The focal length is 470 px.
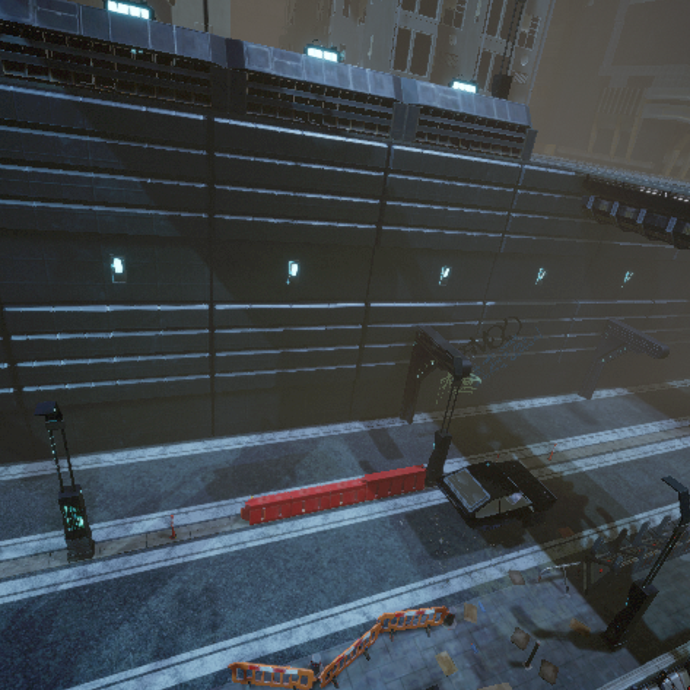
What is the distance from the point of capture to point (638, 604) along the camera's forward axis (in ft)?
39.1

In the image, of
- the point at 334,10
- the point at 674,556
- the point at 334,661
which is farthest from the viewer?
the point at 334,10

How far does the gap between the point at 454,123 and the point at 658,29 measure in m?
37.3

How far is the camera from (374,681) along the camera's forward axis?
11623 millimetres

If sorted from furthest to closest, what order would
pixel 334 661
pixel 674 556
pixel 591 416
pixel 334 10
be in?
pixel 334 10
pixel 591 416
pixel 674 556
pixel 334 661

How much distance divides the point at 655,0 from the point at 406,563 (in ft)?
168

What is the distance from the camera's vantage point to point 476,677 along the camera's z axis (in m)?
11.9

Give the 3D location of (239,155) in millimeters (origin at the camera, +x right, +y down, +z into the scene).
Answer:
(-3217, -5928, 15277)

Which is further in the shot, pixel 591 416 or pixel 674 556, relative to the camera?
pixel 591 416

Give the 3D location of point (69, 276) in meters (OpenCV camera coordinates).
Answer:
(-8.44, -2.08, 15.40)

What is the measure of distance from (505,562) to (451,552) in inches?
73.9

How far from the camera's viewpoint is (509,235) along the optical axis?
20041 mm

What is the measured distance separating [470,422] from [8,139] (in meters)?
20.1

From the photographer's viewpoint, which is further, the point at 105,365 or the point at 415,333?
the point at 415,333

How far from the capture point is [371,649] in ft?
40.5

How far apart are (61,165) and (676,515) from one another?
2520 cm

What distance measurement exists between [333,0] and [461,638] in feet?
137

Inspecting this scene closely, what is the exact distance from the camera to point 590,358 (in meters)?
25.7

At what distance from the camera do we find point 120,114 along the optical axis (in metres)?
13.8

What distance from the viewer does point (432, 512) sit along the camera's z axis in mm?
17086

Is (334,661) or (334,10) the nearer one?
(334,661)

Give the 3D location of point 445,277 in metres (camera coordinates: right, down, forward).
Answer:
(4.43, -2.88, 20.00)

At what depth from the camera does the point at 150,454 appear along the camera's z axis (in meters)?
18.6
